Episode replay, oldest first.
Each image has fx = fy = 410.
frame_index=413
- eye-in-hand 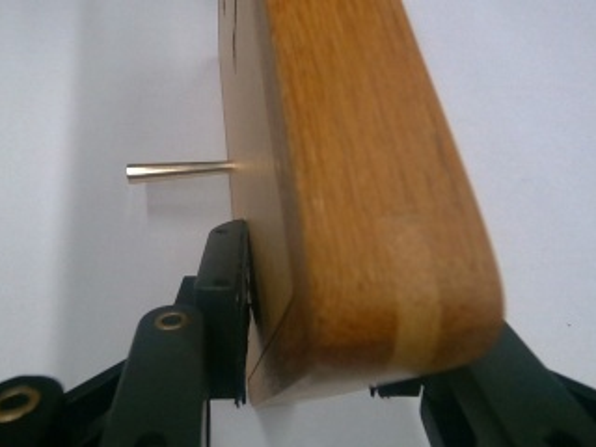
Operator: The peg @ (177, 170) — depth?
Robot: roughly 0.170 meters
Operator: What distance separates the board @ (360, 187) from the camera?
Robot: roughly 0.054 meters
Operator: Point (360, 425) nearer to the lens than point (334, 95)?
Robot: no
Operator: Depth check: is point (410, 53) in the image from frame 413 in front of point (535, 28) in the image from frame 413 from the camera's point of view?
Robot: yes
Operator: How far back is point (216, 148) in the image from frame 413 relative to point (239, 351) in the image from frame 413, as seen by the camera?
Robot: roughly 0.111 meters
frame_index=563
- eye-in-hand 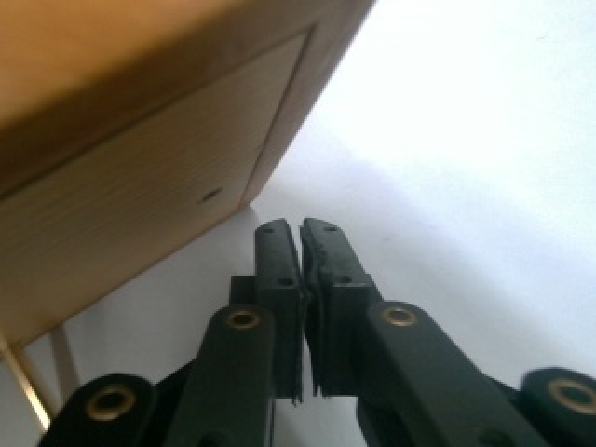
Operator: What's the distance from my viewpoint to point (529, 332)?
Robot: roughly 0.127 meters
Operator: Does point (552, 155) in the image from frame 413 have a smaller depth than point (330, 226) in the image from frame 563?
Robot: no
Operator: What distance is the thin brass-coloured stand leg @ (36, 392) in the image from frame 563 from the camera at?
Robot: roughly 0.119 meters
